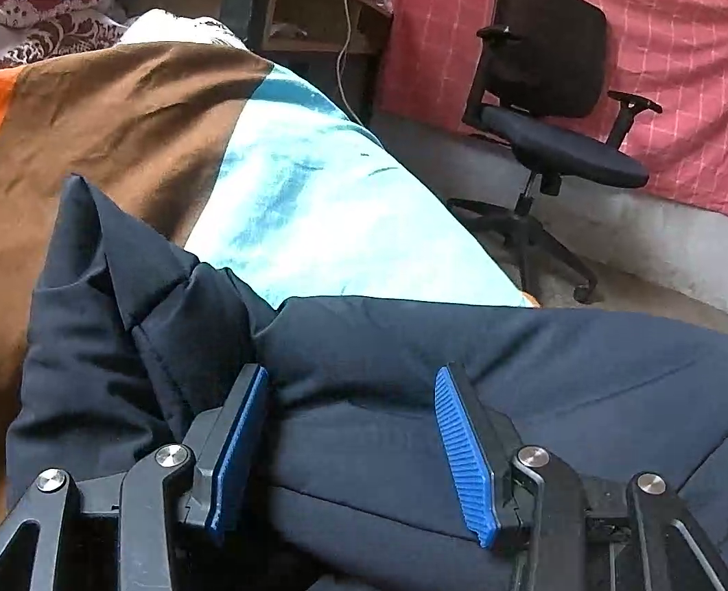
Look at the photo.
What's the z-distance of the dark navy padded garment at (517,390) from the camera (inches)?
5.2

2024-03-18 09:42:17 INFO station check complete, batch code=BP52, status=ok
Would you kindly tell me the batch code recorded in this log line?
The batch code recorded is BP52.

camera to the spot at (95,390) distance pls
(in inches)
3.9

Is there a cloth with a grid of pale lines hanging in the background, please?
Yes, there is.

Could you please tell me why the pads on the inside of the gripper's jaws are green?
They're actually blue, not green.

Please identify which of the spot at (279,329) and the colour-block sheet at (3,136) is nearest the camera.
spot at (279,329)

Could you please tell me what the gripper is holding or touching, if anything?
The gripper's open jaws appear to be resting on or just over dark, padded fabric, without clearly gripping it.

